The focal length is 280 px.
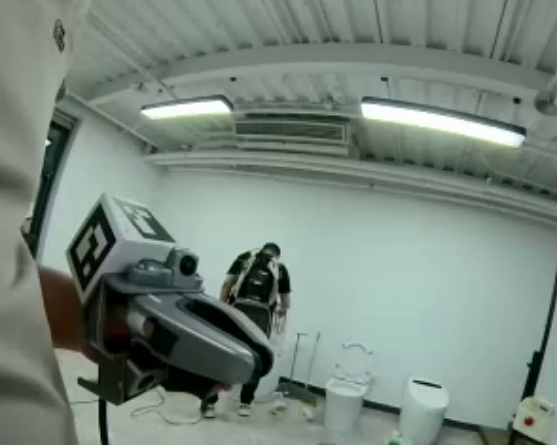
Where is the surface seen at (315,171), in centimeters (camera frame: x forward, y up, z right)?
(365.1, 63.5, 43.3)

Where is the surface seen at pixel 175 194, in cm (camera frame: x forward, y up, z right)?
(464.6, 45.2, -155.5)

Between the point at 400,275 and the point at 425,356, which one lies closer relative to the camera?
the point at 425,356

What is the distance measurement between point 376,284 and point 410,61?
2152 mm

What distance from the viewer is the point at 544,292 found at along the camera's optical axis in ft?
6.900

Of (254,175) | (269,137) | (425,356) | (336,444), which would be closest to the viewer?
(336,444)

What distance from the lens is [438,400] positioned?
5.978 feet

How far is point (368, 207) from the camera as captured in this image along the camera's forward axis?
3.258 m

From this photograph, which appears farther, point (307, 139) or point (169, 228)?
point (169, 228)

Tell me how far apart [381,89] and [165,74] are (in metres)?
1.959

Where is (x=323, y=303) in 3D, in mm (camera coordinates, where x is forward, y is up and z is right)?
(3117, -898, 466)

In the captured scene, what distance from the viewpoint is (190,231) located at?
4266 millimetres

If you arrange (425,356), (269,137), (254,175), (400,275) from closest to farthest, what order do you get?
1. (425,356)
2. (400,275)
3. (269,137)
4. (254,175)

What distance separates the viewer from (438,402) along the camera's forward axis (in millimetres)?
1791

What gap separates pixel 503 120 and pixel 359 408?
2816mm

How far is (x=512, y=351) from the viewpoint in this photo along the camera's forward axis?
6.762 feet

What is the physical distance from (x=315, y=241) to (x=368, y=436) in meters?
2.195

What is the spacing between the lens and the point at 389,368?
8.454 feet

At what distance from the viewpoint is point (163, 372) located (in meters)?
0.238

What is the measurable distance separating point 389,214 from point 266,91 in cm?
181.4

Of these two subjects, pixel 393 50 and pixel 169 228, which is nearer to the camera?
pixel 393 50

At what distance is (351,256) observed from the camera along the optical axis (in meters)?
3.154

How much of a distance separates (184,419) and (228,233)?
2382 millimetres
